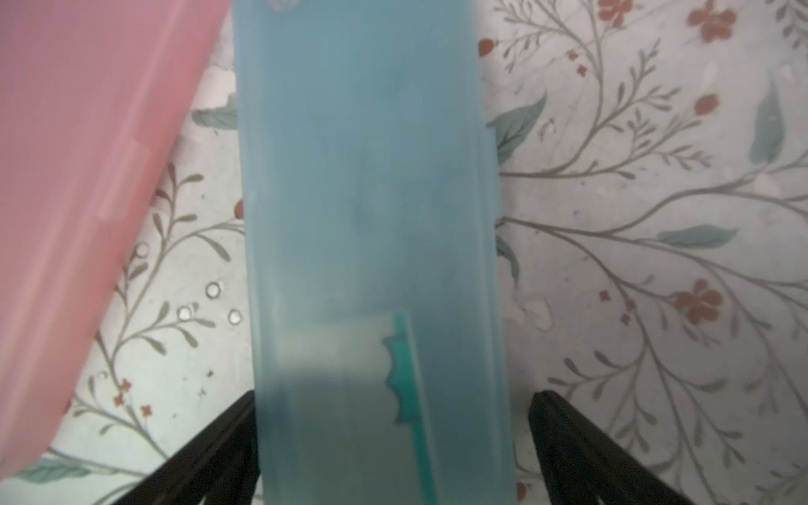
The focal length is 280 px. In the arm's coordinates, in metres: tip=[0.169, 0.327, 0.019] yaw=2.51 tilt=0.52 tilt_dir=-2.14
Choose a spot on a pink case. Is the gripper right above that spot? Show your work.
Pink case: pixel (74, 221)
Spot straight below the gripper: (402, 402)
Error right in the image ≈ -0.101 m
Error up in the image ≈ 0.058 m
Image right, in the arm's axes = (cos(yaw), sin(yaw)) = (cos(2.51), sin(2.51)) = (-0.807, 0.590)
Image up, in the arm's axes = (-sin(yaw), cos(yaw)) = (-0.590, -0.807)
Move = error right · image right + error up · image up = -0.101 · (-0.807, 0.590) + 0.058 · (-0.590, -0.807) = (0.047, -0.106) m
Target = tip + move = (0.169, 0.327) + (0.047, -0.106) = (0.216, 0.221) m
Length of the move = √(0.047² + (-0.106)²) = 0.116 m
Lined up (within 0.02 m)? 0.116 ≥ 0.02, so no
